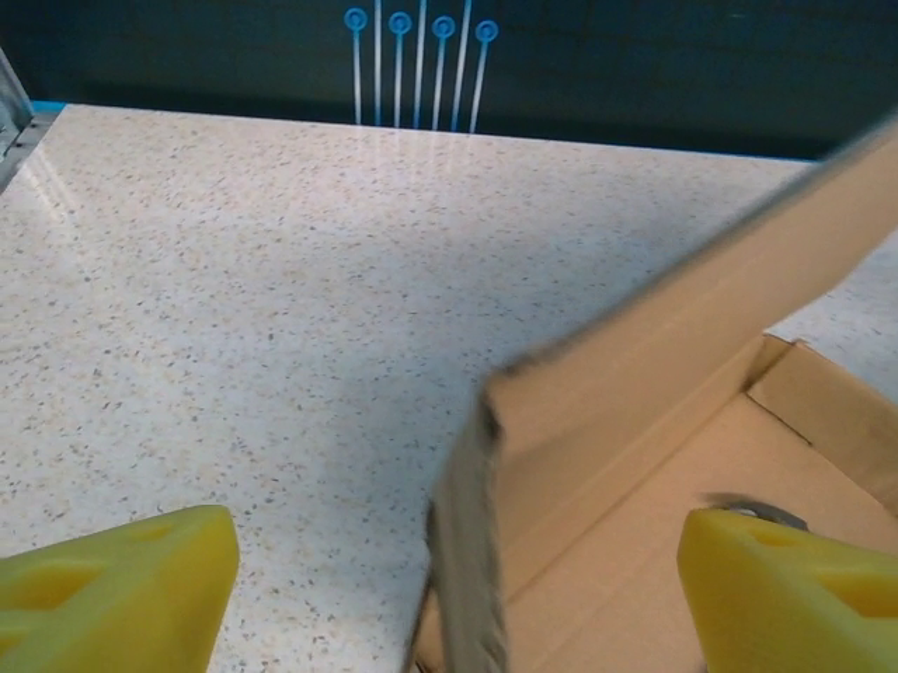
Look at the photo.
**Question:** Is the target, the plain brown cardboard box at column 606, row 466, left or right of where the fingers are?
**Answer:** right

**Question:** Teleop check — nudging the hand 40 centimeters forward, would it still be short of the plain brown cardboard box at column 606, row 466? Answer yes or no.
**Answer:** no

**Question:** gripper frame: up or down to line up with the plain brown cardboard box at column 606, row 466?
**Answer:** down

